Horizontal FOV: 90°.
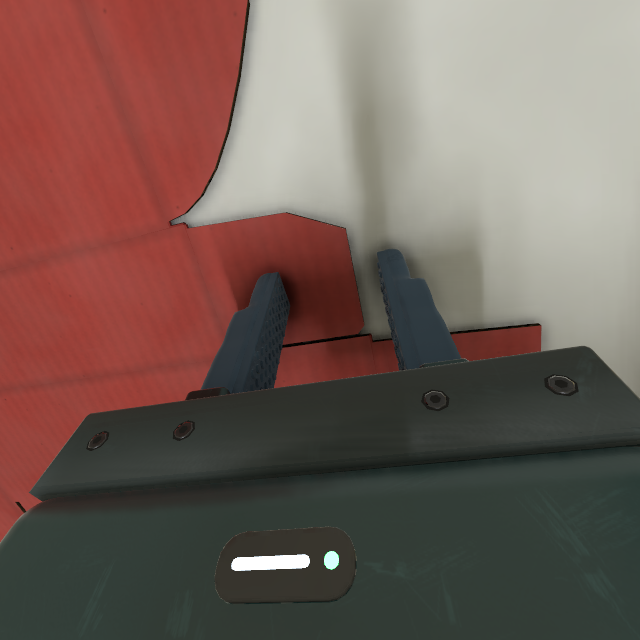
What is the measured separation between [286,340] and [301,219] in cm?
6.2

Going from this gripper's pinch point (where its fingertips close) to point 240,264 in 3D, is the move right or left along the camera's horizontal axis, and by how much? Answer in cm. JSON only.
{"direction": "left", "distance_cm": 4.4}

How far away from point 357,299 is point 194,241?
84mm

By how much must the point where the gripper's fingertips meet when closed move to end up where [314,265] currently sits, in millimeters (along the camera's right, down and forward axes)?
(-8, -7, -1)

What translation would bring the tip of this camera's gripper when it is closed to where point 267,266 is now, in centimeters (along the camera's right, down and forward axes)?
(-3.0, -0.7, 0.3)

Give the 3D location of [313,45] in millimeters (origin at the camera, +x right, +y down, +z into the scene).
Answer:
(-2, -103, 121)

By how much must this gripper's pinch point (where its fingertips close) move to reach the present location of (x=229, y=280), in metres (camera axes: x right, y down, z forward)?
(-0.050, -0.001, 0.009)

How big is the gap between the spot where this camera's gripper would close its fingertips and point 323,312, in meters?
0.018

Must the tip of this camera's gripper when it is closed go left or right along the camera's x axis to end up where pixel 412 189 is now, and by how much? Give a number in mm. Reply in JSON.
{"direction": "right", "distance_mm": 34}

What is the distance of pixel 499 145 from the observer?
12.5 centimetres

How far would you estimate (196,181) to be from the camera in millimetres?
144

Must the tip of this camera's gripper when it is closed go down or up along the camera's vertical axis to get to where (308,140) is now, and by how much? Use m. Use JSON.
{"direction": "up", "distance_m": 0.056}

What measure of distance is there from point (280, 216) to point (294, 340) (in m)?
0.062

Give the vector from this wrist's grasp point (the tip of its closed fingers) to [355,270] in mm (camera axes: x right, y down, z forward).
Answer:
(12, -5, 1)

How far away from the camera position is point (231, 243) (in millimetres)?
153

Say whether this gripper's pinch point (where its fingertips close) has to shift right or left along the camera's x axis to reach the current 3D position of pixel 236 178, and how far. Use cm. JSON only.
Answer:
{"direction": "left", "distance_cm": 4.3}

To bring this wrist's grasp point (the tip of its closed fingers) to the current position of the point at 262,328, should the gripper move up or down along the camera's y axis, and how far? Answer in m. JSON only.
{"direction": "down", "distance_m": 0.022}

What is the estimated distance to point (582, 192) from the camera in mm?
127

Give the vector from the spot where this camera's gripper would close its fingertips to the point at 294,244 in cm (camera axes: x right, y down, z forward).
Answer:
(-1.7, -1.6, -0.3)

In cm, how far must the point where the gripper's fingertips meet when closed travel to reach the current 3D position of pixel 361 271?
1.5
